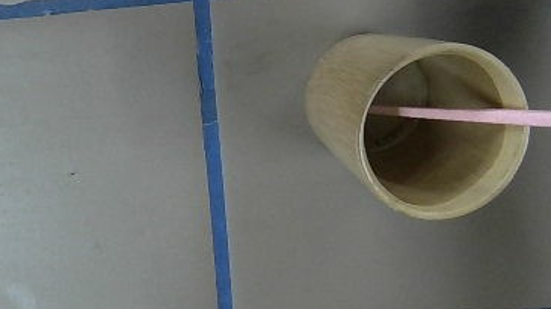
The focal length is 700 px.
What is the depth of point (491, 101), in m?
0.345
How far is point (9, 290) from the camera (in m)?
0.474
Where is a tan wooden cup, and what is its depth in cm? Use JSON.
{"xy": [432, 169], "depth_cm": 38.4}
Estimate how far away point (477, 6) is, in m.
0.439
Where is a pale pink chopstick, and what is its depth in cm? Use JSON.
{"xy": [506, 116], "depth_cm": 32.7}
